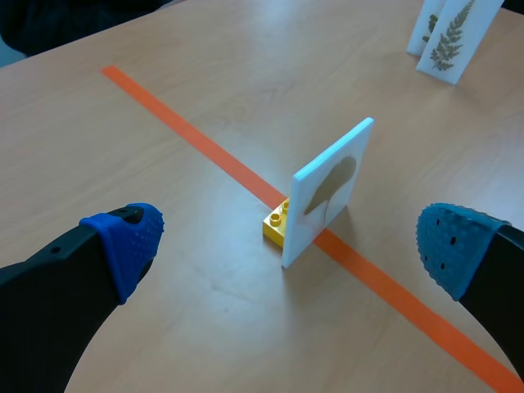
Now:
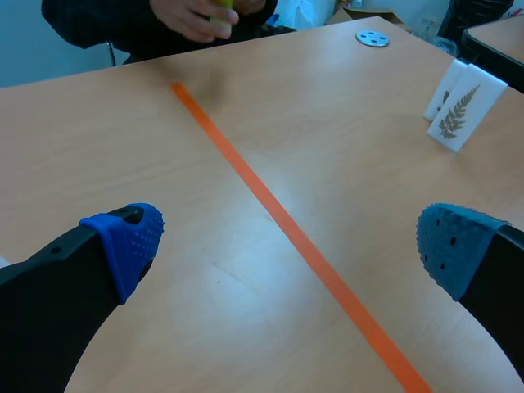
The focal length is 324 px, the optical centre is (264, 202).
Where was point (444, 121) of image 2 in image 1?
[436, 50]
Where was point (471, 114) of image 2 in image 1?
[468, 34]
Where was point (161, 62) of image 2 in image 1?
[83, 43]
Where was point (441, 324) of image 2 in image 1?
hidden
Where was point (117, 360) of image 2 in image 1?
out of view
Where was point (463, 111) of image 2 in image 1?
[459, 33]
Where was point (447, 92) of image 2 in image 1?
[433, 15]
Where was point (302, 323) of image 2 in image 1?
[343, 337]
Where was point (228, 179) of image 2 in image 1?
[202, 171]
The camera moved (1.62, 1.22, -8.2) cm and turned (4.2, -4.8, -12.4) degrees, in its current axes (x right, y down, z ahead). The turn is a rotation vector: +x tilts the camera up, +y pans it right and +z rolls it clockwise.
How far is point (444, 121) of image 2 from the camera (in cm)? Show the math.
Same point in image 1: (436, 50)
Lens distortion: small
Without the rotation = (436, 50) rotated by (-4.2, 4.8, 12.4) degrees = (494, 115)
Parallax in x = 494 - 444 = 50 px
Pixels from centre = 494 - 264 = 230 px
Depth = (focal length * move right - pixels from centre * move ahead) / parallax = (324 * 1.62 - 230 * (-8.2)) / 50 = (524.88 - (-1886)) / 50 = 2410.88 / 50 = 48.2 cm
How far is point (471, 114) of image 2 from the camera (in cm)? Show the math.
Same point in image 1: (468, 34)
Lens distortion: small
Without the rotation = (468, 34) rotated by (-4.2, 4.8, 12.4) degrees = (532, 105)
Parallax in x = 532 - 471 = 61 px
Pixels from centre = 532 - 264 = 268 px
Depth = (focal length * move right - pixels from centre * move ahead) / parallax = (324 * 1.62 - 268 * (-8.2)) / 61 = (524.88 - (-2197.6)) / 61 = 2722.48 / 61 = 44.6 cm
